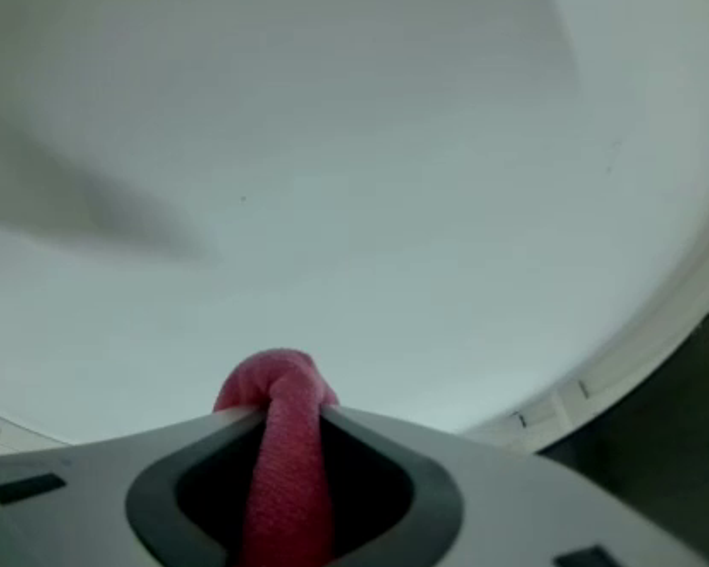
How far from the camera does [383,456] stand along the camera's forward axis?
0.07 m

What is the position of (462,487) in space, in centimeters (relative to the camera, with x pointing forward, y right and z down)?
(5.4, 2.9, 5.0)

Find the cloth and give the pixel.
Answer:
(279, 509)

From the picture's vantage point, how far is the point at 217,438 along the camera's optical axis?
6.6 centimetres

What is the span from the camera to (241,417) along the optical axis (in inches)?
3.26

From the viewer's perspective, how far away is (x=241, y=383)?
10.3 centimetres

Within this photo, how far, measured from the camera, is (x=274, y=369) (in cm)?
10.1

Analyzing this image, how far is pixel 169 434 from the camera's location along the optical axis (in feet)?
0.19

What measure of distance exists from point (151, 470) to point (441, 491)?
0.228ft

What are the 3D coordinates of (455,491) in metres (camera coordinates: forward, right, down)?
(0.053, 0.027, 0.050)

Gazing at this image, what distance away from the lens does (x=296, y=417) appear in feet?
0.28

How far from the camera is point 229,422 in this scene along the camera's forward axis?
0.255 ft
